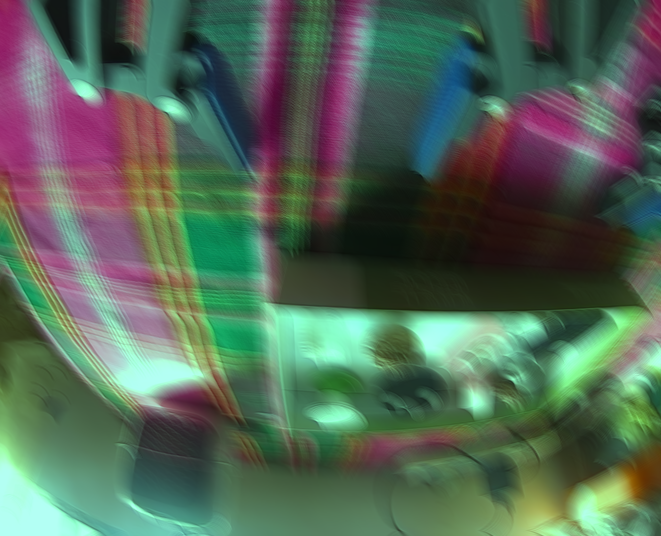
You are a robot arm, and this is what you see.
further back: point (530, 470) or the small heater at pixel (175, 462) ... point (530, 470)
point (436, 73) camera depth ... 9.7 cm
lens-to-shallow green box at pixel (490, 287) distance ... 14.3 cm
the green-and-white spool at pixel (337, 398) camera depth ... 20.6 cm
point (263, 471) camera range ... 44.3 cm
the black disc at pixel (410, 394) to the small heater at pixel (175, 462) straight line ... 22.3 cm
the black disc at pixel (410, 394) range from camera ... 21.2 cm
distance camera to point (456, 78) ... 6.6 cm
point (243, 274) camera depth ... 16.3 cm
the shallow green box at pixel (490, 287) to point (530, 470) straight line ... 58.6 cm
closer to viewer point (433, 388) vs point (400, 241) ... point (400, 241)
